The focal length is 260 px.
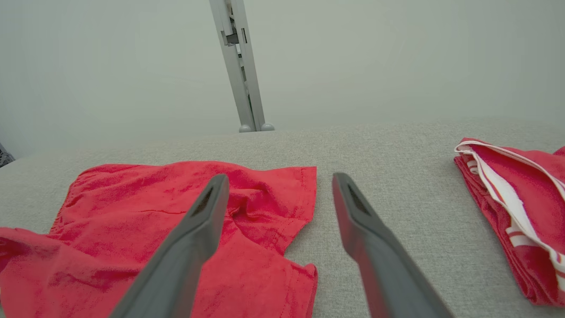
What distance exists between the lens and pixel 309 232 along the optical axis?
248 mm

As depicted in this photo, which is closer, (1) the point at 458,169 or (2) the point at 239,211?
(2) the point at 239,211

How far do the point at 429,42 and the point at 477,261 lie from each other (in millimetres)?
585

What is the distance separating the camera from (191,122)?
81.2 centimetres

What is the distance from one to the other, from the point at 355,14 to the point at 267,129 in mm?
372

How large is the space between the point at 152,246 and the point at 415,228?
0.772ft

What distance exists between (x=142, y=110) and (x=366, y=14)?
2.264 ft

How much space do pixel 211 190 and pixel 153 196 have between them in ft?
0.74

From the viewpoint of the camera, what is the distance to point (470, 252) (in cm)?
21.5

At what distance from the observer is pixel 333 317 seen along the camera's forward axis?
0.19 metres

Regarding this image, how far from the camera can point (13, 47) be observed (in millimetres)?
730

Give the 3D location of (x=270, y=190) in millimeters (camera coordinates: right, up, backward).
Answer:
(-13, -32, -264)

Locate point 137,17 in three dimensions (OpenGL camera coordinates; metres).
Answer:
(-0.378, 0.369, -0.658)

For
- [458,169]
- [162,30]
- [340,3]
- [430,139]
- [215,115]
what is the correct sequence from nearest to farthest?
1. [458,169]
2. [430,139]
3. [340,3]
4. [162,30]
5. [215,115]

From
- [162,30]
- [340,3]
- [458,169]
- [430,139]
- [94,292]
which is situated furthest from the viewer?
[162,30]

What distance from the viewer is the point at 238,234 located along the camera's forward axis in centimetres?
22.9

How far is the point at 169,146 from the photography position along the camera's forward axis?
0.45 metres

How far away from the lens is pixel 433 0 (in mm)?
583

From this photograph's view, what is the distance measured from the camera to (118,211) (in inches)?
9.74

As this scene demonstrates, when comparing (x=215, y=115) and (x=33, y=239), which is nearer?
(x=33, y=239)

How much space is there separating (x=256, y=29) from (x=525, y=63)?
657mm

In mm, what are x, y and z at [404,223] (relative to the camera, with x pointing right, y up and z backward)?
(113, -60, -247)

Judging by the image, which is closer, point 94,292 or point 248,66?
point 94,292
